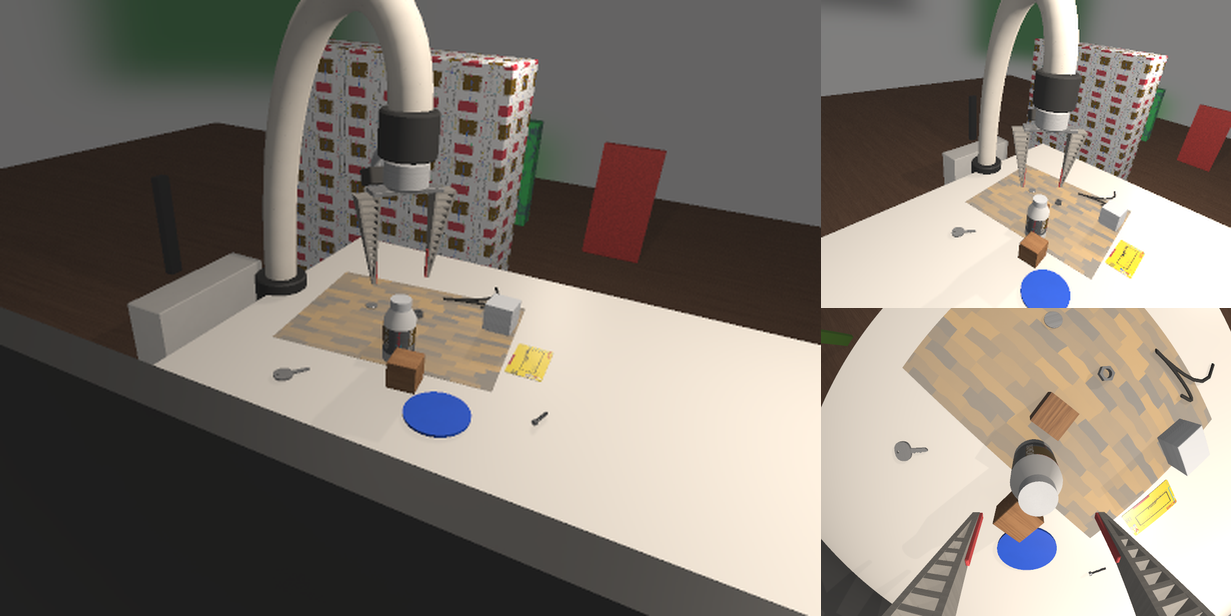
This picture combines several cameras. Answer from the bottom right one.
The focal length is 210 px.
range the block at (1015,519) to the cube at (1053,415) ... 11.6 cm
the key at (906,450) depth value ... 23.6 cm
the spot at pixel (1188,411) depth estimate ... 22.1 cm
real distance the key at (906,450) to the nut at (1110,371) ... 25.9 cm
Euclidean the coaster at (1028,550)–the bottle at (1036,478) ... 17.5 cm
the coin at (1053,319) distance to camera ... 18.9 cm
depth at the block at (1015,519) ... 22.4 cm
